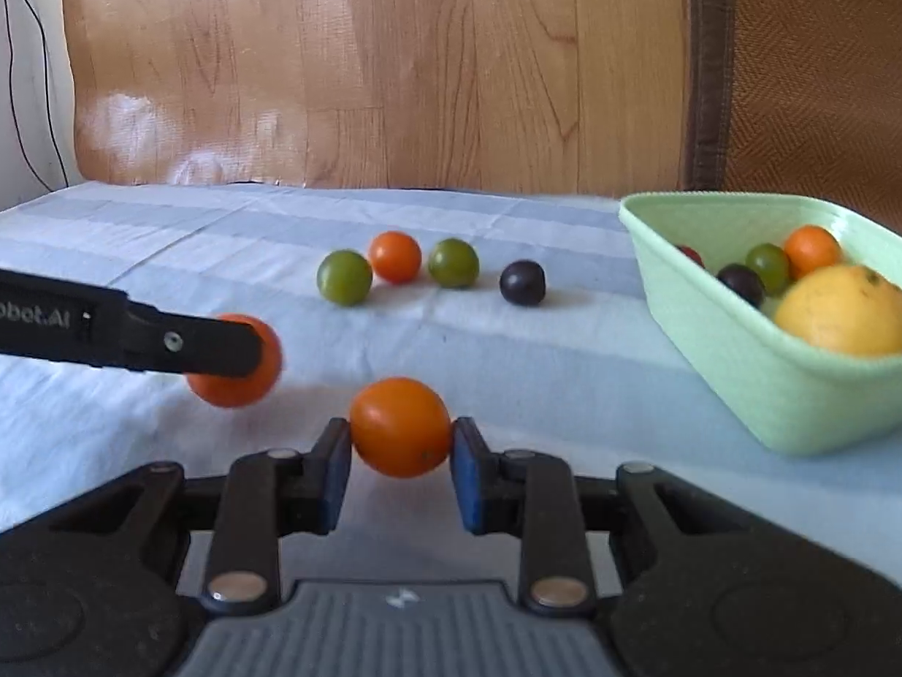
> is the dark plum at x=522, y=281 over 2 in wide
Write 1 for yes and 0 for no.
0
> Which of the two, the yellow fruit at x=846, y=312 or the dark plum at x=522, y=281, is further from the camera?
the dark plum
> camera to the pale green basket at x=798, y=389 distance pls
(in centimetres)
13.7 cm
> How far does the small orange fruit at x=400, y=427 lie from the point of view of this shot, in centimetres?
13.4 cm
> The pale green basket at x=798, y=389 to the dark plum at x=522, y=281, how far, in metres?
0.150 m
